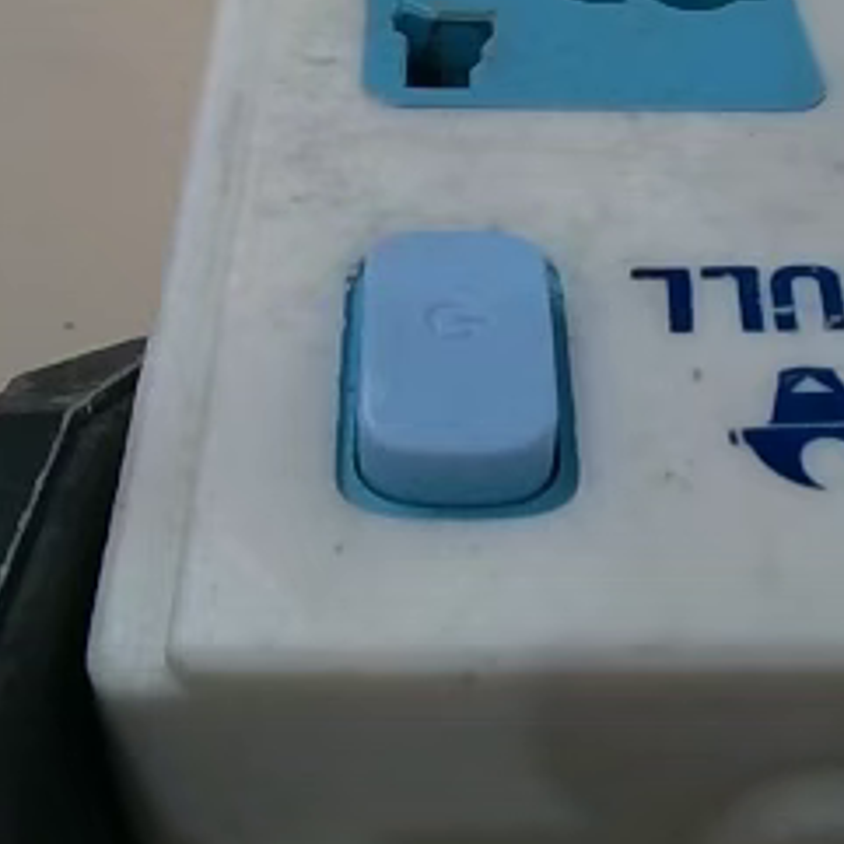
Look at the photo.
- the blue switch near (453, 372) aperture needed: 1 cm.
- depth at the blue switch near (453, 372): 7 cm.
